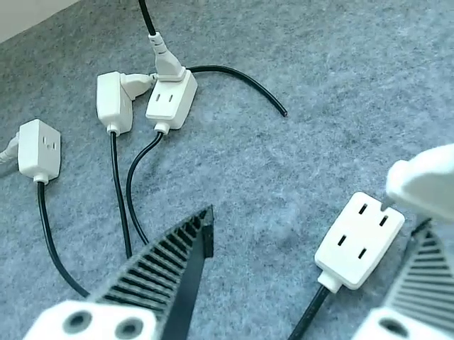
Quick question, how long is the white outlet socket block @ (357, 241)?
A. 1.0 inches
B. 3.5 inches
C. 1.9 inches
C.

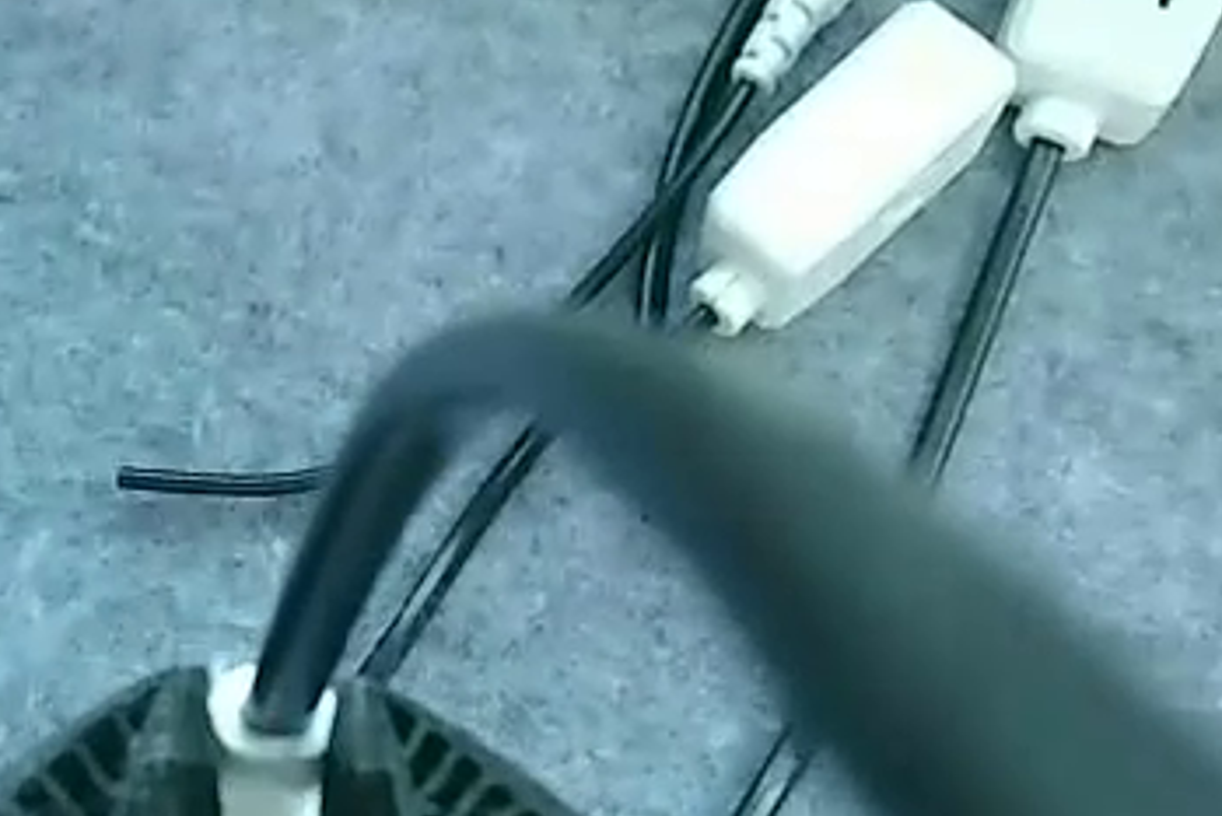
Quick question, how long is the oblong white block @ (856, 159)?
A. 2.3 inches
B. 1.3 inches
A.

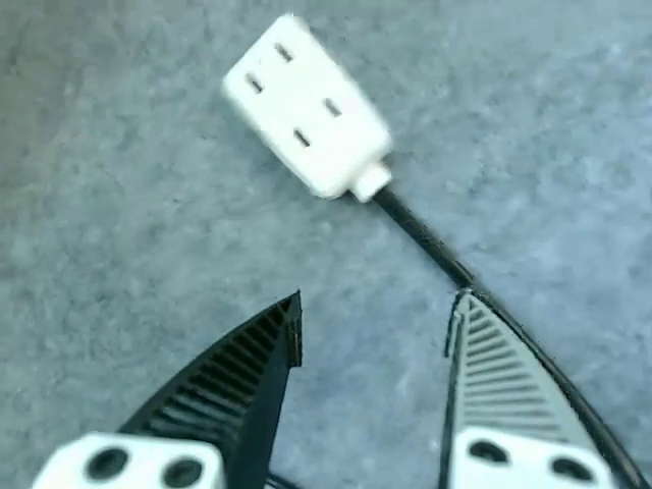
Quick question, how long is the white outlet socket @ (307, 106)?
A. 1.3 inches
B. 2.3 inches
B.

